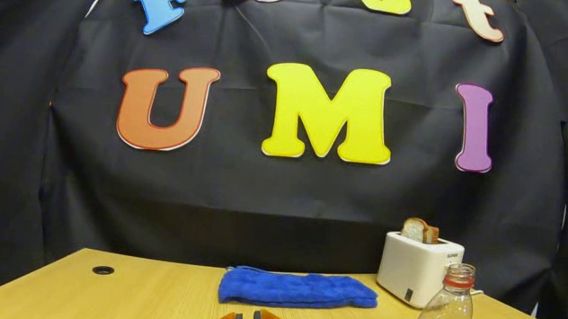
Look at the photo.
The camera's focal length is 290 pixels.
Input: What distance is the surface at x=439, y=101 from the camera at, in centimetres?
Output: 76.5 cm
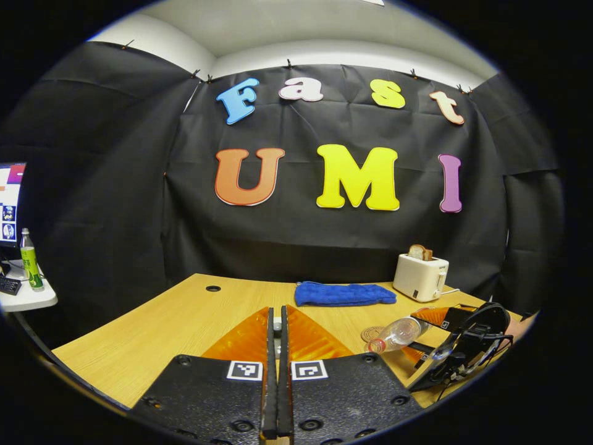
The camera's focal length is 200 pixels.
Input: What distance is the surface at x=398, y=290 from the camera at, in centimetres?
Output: 67.9 cm
